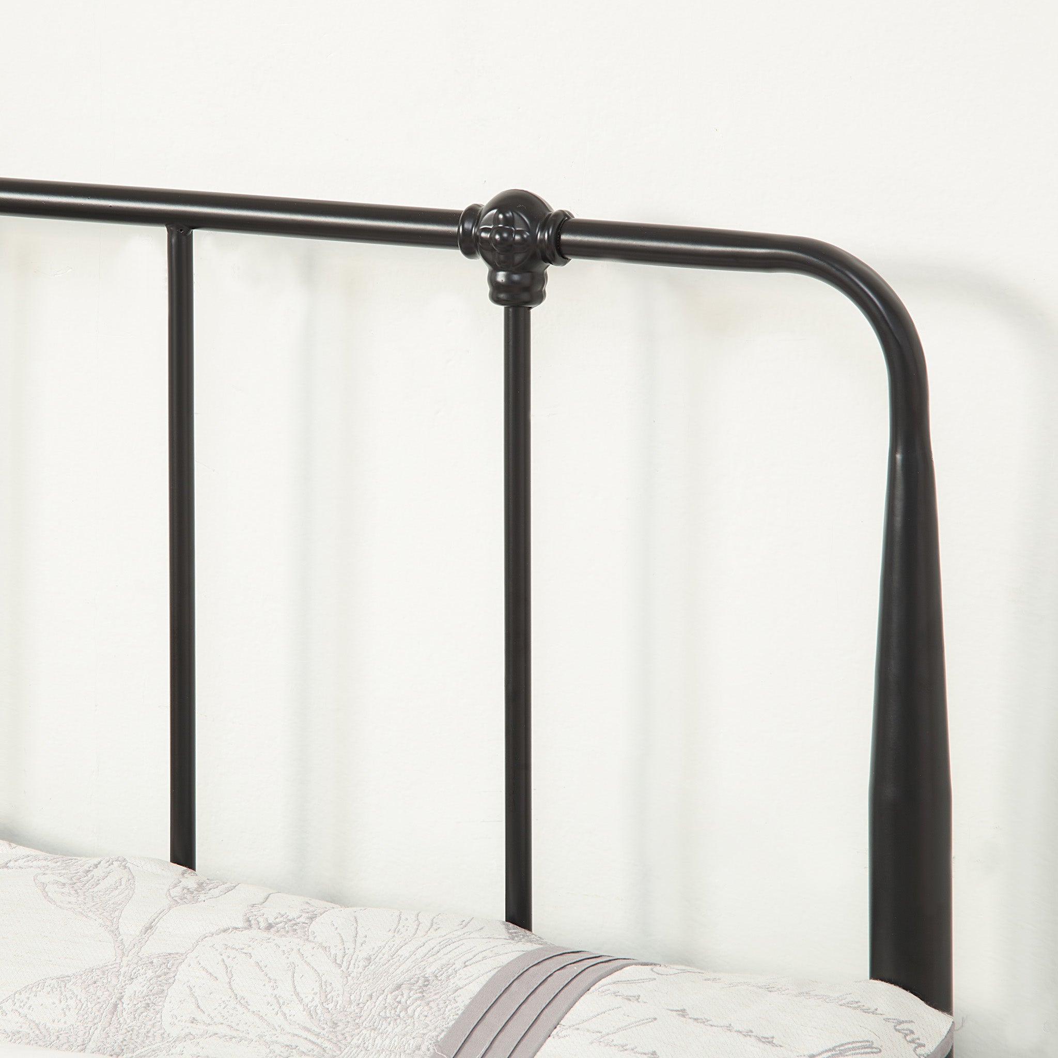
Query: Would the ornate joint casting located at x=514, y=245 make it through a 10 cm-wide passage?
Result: yes
